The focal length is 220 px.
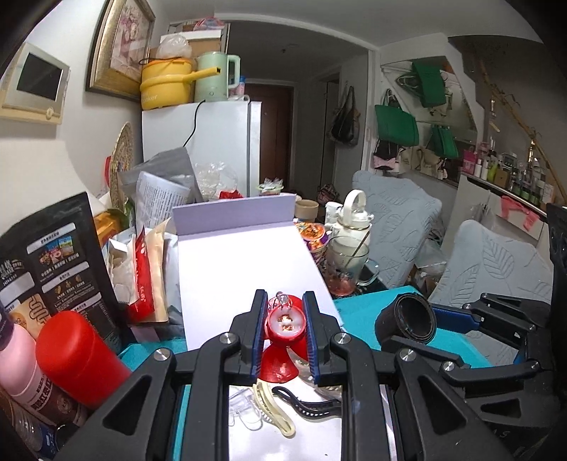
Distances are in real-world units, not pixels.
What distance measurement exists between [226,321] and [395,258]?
607 millimetres

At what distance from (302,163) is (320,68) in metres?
1.58

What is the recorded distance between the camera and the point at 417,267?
138.6 centimetres

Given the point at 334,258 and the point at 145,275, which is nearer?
the point at 145,275

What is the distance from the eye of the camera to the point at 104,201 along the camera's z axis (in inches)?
16.26

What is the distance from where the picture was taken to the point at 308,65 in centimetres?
218.5

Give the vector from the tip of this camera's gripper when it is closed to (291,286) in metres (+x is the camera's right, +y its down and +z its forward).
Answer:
(0.014, 0.036, 0.196)

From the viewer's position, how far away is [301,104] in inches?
121.76

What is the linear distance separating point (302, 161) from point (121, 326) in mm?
3505

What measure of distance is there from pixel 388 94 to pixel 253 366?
215.5 centimetres

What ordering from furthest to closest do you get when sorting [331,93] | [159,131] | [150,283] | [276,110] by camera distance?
[276,110]
[331,93]
[159,131]
[150,283]

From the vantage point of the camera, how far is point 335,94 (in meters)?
2.37

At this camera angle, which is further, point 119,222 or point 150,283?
point 119,222

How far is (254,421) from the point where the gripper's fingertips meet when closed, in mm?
216

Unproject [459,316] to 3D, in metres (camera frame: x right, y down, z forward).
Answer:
(0.126, 0.055, 0.110)

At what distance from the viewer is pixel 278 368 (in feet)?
0.32

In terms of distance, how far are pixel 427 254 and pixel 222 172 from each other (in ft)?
5.24

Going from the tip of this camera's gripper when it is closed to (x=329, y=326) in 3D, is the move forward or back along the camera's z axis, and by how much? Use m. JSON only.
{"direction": "back", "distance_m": 0.042}

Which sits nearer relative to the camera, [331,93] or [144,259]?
[144,259]

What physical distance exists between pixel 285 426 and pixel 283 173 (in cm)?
391.3

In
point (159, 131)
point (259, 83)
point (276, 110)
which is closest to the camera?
point (159, 131)

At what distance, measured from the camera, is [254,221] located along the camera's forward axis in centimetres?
39.5

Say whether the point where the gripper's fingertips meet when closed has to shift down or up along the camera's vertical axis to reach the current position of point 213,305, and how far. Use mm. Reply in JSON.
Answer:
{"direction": "down", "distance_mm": 56}

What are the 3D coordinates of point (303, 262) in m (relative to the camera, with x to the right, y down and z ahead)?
(0.035, 0.037, 0.361)

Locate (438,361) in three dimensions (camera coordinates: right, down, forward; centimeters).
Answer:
(8.6, 6.6, 8.2)

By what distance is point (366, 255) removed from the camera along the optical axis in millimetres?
412

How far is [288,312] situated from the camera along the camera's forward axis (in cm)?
9.9
